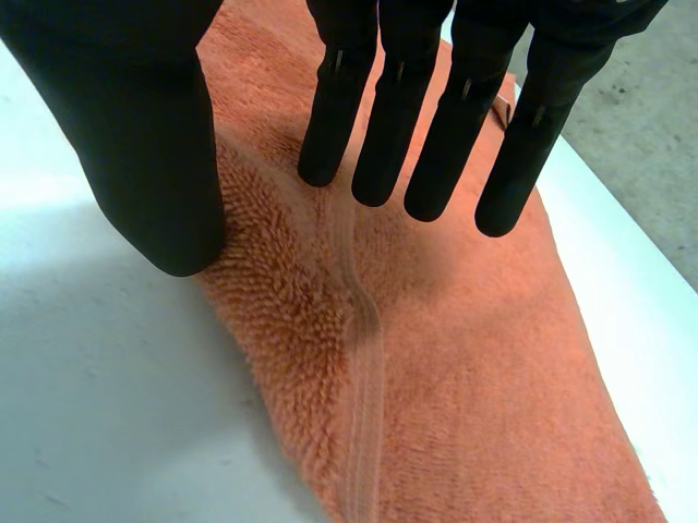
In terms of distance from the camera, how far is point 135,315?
11.0 cm

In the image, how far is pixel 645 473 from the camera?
191 millimetres

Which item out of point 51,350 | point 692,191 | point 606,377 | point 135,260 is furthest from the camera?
point 692,191

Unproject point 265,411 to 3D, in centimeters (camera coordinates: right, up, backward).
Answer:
(-2.1, -4.1, -11.4)

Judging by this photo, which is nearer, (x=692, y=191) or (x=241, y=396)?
(x=241, y=396)

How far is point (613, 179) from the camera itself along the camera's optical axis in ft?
1.733

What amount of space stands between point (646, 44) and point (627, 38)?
0.81 inches

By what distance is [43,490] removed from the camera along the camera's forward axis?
0.081 metres

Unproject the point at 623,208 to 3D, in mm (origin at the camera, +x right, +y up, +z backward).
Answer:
(342, 61, -524)

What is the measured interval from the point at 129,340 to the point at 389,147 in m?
0.092

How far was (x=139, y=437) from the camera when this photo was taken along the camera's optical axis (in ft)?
0.312

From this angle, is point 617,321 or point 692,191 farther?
point 692,191

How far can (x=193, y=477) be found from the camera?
97 mm

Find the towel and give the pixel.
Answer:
[458,381]

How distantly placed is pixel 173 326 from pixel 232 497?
4.5 centimetres

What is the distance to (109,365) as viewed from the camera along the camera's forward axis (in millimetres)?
100

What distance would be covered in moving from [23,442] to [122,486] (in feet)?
0.068

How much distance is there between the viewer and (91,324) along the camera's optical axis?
0.336 feet
